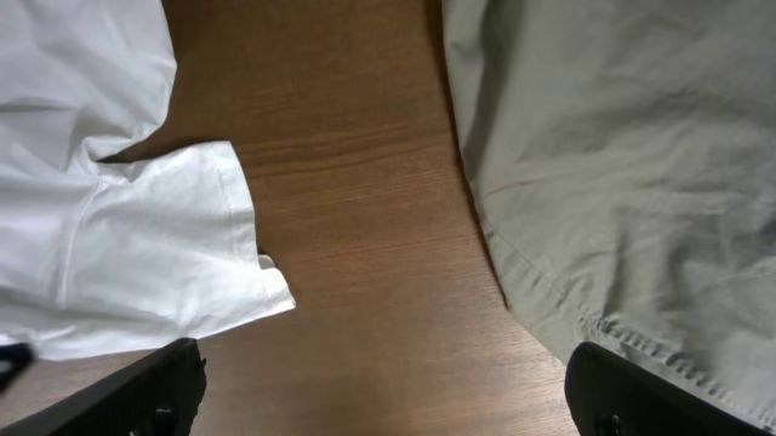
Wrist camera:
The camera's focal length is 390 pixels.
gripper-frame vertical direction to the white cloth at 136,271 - Down.
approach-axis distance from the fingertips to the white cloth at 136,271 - 21.5 cm.
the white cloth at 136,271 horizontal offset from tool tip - Left 21.7 cm.
